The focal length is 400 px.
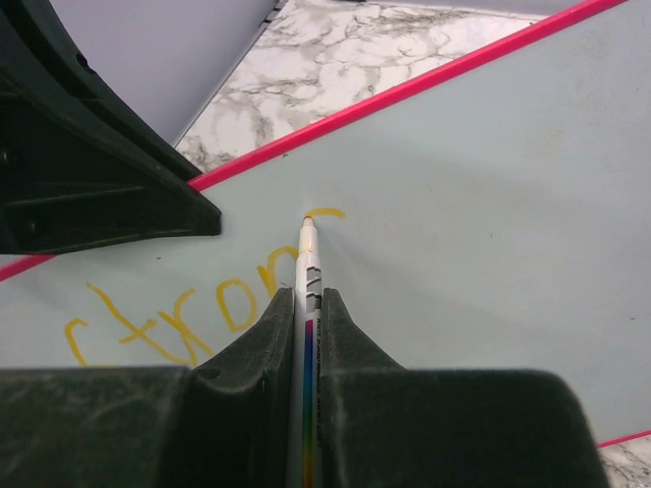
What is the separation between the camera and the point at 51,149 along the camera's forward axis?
14.1 cm

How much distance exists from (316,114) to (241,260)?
405mm

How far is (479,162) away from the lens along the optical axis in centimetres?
17.6

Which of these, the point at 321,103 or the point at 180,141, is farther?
the point at 180,141

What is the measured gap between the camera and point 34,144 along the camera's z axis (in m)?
0.138

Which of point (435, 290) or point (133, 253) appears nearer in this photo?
point (133, 253)

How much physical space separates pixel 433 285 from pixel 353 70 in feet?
1.463

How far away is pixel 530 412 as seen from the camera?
1.32 inches

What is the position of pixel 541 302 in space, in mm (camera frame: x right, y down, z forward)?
(116, 31, 216)

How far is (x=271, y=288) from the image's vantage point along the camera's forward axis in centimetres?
20.1

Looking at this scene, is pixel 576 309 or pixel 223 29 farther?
pixel 223 29

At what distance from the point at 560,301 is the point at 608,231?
44 mm

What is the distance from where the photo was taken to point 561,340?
0.230m

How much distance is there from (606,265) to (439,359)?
0.332 feet

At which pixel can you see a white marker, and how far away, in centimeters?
[310, 276], 15.0 centimeters

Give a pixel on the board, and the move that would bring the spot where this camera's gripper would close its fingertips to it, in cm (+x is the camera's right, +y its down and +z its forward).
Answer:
(488, 225), offset (8.3, -3.0, 4.2)

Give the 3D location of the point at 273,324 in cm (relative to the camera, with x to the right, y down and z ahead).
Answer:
(-1.5, 2.1, 10.7)

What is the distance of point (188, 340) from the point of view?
8.37 inches

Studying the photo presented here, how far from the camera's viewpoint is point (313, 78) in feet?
1.906
